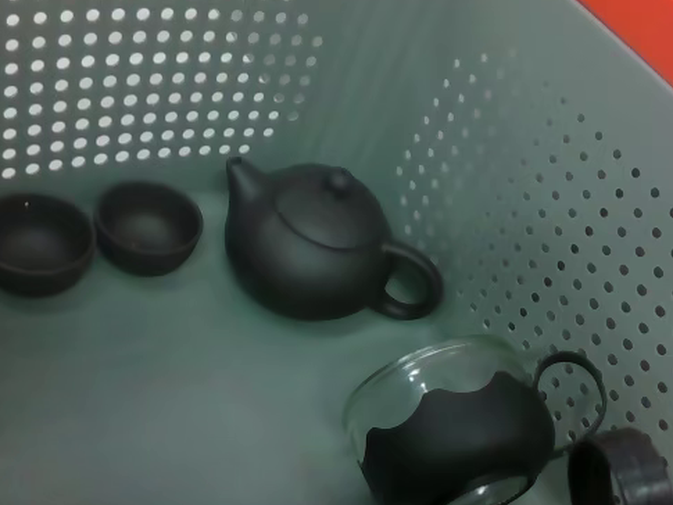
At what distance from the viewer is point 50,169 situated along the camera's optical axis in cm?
36.3

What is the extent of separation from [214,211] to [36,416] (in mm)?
140

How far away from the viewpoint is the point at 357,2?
0.371 metres

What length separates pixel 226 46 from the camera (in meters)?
0.361

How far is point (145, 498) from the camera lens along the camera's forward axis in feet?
1.027

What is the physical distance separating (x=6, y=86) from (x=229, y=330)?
13.8 centimetres

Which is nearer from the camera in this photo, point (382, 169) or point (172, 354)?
point (172, 354)

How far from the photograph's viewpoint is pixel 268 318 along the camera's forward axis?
0.390 metres

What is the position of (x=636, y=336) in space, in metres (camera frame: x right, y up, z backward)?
(0.114, -0.032, -0.327)

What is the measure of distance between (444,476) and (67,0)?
0.726 ft

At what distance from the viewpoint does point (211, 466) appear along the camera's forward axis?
330 mm

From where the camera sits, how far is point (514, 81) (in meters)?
0.353

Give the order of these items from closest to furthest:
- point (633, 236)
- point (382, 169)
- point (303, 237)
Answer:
1. point (633, 236)
2. point (303, 237)
3. point (382, 169)

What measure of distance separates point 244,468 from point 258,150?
15.7cm

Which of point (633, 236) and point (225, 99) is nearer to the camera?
point (633, 236)

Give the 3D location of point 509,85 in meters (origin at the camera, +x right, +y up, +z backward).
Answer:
(0.071, 0.069, -0.355)

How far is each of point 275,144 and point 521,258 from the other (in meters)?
0.131

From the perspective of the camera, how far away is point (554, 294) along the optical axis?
1.171ft

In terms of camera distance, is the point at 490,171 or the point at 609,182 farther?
the point at 490,171

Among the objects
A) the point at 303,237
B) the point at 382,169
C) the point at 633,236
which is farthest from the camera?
the point at 382,169

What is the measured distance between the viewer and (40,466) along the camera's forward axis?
309 millimetres

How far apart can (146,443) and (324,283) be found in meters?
0.103

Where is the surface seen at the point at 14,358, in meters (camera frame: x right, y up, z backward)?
(-0.130, -0.043, -0.335)
